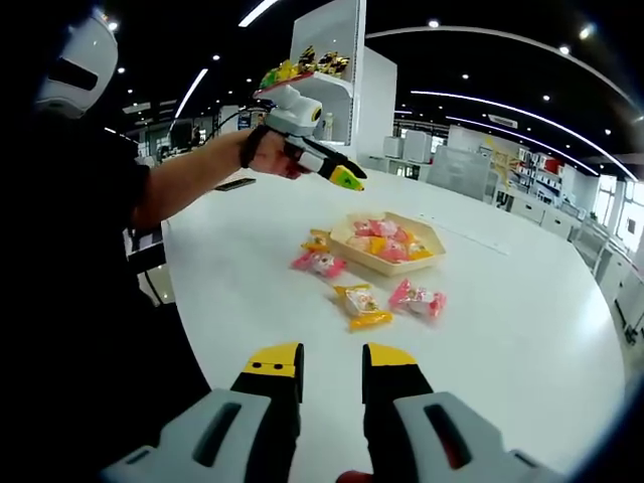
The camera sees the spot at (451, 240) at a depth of 0.434m.
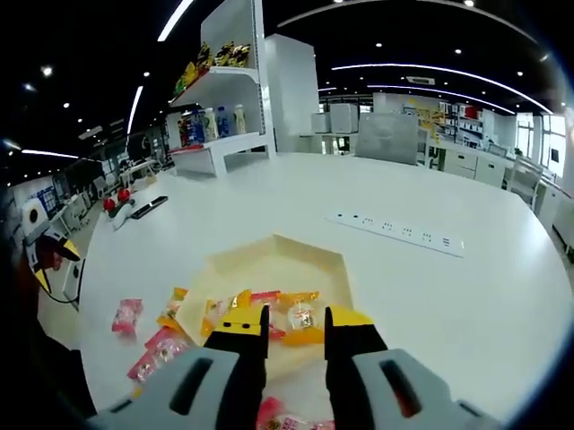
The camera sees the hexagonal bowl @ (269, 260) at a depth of 0.283m.
